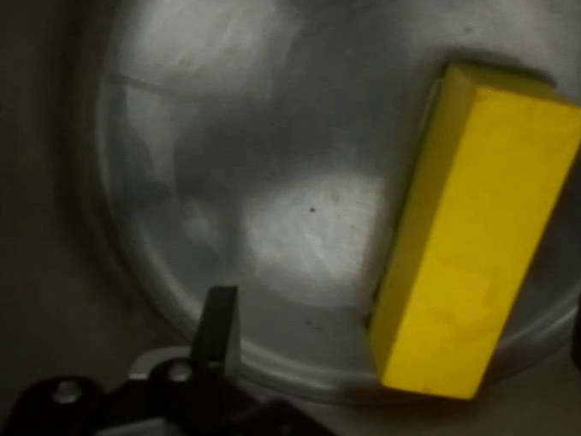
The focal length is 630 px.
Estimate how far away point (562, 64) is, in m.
0.157
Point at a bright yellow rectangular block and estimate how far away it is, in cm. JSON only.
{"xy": [506, 128], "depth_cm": 13.5}
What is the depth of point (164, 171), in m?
0.169
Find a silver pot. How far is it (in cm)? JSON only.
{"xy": [84, 111], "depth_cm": 15.8}
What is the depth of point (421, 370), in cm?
16.4
